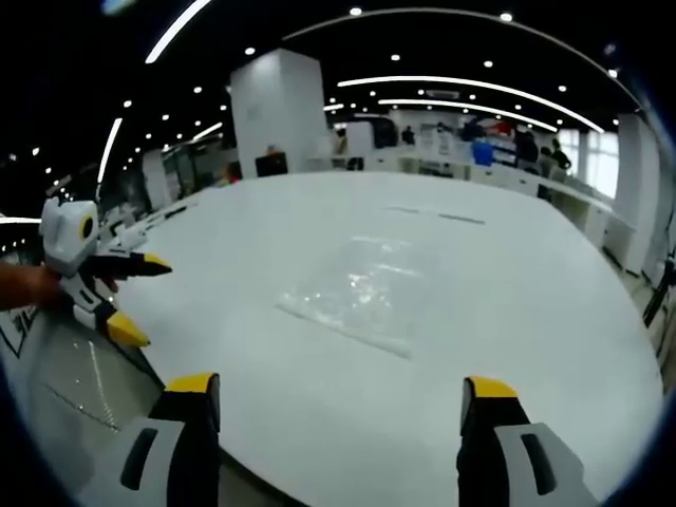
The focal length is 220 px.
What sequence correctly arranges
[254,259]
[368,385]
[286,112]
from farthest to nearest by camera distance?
[286,112] → [254,259] → [368,385]

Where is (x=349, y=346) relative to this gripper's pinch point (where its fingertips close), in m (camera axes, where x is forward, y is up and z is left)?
(0.086, -0.022, 0.000)

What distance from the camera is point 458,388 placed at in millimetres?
157

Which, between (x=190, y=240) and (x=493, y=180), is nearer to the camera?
(x=190, y=240)

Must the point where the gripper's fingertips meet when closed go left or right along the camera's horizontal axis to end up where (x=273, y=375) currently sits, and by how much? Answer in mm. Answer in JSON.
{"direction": "left", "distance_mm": 72}

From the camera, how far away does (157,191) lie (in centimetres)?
267.9

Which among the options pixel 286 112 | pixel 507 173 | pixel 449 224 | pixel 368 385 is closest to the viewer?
pixel 368 385

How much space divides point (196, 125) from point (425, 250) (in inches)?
188.15

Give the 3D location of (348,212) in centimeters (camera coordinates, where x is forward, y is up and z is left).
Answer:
(55.1, 14.2, -2.6)

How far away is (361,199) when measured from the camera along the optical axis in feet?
2.147

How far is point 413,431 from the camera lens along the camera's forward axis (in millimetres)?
133

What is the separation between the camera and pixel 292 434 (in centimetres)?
13.9

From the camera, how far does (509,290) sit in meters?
0.253

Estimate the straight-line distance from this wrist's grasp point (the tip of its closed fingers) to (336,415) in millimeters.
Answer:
69

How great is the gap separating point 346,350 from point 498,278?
256 millimetres

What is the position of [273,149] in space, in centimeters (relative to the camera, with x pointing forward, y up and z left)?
(237.7, 146.9, 79.3)

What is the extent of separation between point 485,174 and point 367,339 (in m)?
2.393

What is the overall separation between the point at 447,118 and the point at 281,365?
5740 millimetres

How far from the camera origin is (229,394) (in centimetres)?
16.8

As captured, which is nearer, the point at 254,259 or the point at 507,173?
the point at 254,259

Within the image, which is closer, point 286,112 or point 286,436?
point 286,436

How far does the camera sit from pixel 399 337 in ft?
0.713

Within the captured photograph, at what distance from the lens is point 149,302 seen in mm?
289

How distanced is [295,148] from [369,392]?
2828 millimetres

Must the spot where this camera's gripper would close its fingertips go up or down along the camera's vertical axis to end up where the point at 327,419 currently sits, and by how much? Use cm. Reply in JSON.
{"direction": "down", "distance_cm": 6.5}

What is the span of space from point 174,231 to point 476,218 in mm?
927

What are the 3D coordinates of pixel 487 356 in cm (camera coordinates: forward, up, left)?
(17.7, -8.9, -15.2)
